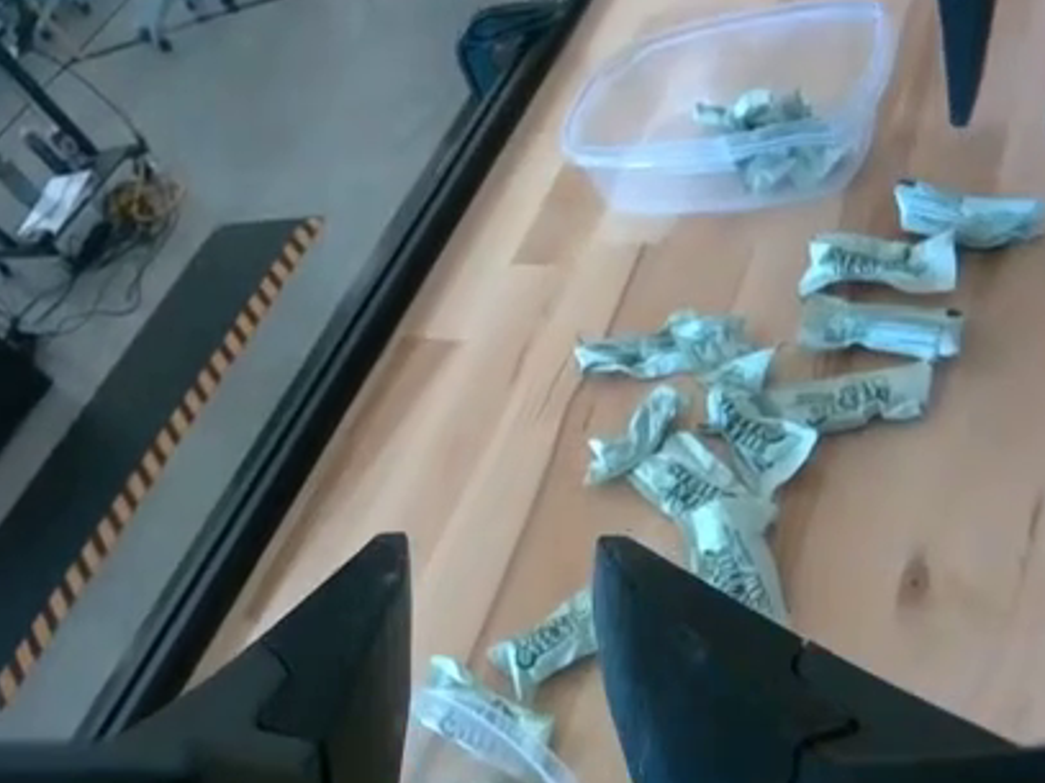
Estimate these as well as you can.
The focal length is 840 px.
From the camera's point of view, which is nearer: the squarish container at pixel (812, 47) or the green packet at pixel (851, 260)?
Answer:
the green packet
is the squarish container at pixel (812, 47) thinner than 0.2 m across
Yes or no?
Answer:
yes
